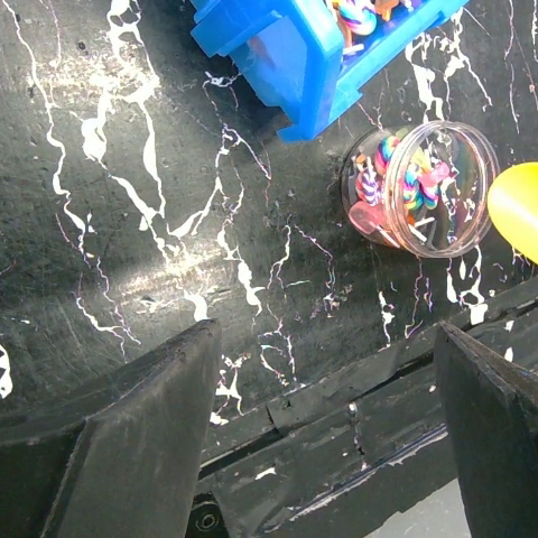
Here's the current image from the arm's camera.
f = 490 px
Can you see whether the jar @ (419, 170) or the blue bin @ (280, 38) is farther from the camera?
Between the jar @ (419, 170) and the blue bin @ (280, 38), the greater distance from the camera belongs to the jar.
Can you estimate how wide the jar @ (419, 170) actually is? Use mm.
The true width of the jar @ (419, 170) is 92 mm.
